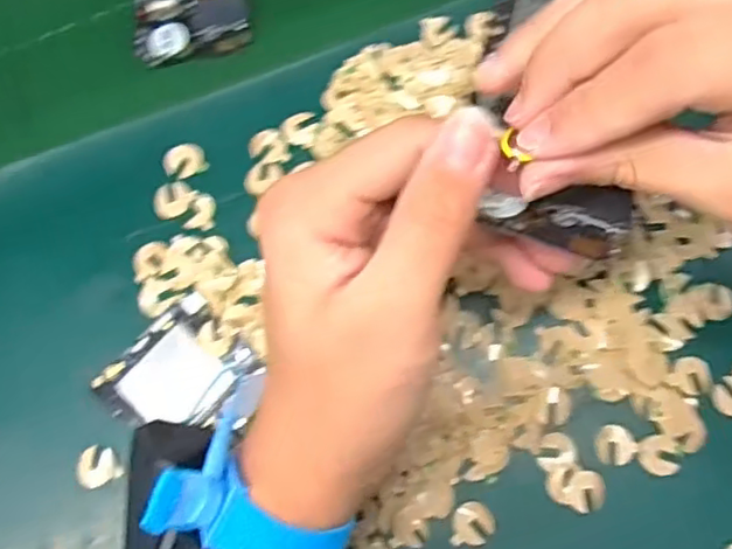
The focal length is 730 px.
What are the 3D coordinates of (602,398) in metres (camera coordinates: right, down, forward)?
(0.110, 0.057, 0.340)

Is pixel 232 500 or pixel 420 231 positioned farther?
pixel 232 500

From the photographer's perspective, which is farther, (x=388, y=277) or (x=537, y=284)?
(x=537, y=284)

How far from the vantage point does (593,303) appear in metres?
0.349

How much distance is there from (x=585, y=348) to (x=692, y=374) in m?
0.050

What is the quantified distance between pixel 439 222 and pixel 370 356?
45 millimetres

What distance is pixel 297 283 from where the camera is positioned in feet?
0.747

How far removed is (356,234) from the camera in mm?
232

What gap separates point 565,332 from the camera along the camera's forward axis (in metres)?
0.347

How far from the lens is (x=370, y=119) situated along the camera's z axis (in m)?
0.375

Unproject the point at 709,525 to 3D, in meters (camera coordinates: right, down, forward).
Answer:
(0.151, 0.110, 0.325)

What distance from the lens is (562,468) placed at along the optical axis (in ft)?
1.095

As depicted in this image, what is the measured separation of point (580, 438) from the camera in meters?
0.337

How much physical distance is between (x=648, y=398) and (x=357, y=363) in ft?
0.583

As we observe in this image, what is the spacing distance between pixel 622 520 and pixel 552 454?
0.040 m

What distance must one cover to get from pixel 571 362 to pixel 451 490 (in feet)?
0.262

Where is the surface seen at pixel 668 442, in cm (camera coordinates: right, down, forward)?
(13.7, 7.5, 33.2)

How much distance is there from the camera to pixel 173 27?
16.01 inches

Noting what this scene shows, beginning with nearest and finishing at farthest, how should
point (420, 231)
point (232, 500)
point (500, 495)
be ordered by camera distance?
point (420, 231) < point (232, 500) < point (500, 495)

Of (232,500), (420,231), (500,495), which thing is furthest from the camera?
(500,495)

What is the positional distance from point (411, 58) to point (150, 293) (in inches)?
7.06

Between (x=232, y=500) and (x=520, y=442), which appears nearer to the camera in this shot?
(x=232, y=500)

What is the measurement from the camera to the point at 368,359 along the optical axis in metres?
0.222
